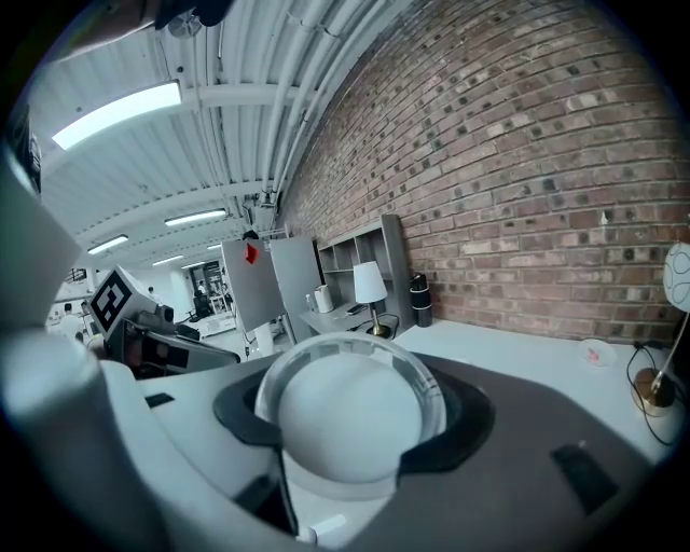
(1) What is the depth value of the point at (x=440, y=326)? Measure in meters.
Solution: Close to 0.698 m.
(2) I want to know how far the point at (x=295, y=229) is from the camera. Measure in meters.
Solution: It's roughly 2.729 m from the lens.
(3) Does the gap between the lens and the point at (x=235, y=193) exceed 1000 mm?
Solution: Yep.
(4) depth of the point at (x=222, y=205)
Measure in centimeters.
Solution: Maybe 300.9 cm.
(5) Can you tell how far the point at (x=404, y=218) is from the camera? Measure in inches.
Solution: The point at (x=404, y=218) sits about 32.1 in away.
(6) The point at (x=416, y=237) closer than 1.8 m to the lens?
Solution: Yep.
